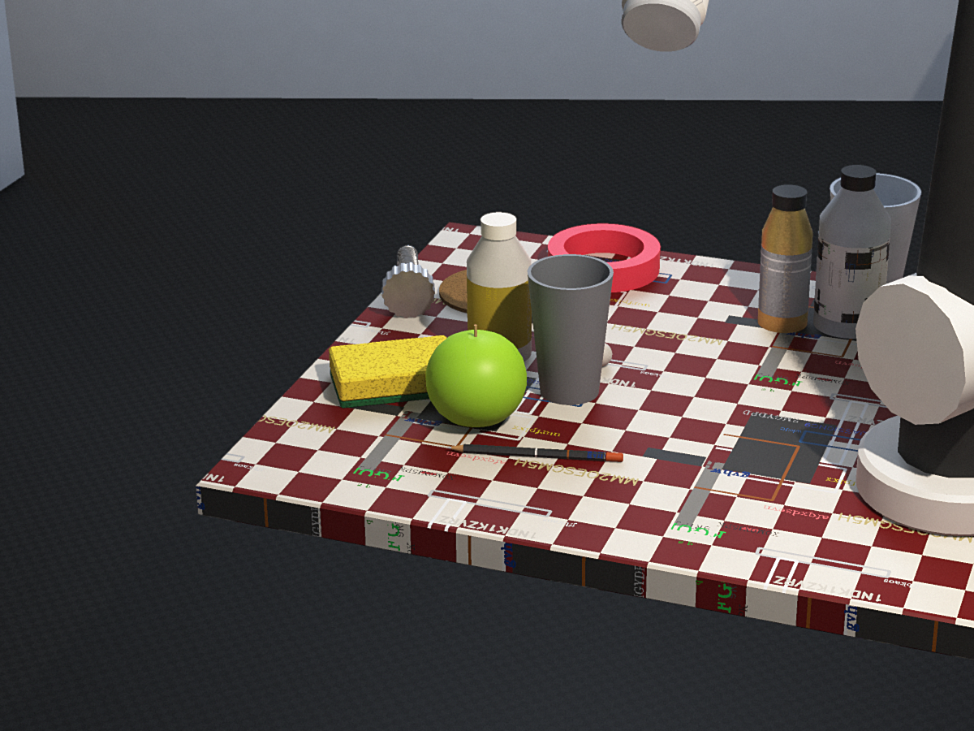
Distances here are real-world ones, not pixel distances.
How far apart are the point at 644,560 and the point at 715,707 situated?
1.033 m

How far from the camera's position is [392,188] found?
404.5cm

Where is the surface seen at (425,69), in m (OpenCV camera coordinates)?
(-0.126, -0.608, 4.452)

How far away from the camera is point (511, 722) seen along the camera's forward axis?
2561 millimetres

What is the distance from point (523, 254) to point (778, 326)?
9.78 inches

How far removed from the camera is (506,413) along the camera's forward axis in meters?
1.761

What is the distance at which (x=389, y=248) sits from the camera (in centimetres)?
379.8

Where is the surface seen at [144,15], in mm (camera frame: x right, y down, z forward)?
(-698, -713, 4426)

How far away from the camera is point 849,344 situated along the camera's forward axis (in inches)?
75.20

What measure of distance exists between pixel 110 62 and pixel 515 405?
9.527ft

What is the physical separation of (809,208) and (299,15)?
3.796 feet

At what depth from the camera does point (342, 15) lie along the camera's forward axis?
4.407 m

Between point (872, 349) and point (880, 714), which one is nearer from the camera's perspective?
point (872, 349)

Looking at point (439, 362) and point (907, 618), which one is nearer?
point (907, 618)

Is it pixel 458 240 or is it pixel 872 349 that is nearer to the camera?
pixel 872 349

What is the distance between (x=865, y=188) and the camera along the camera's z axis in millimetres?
1874

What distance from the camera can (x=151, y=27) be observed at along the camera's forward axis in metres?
4.436
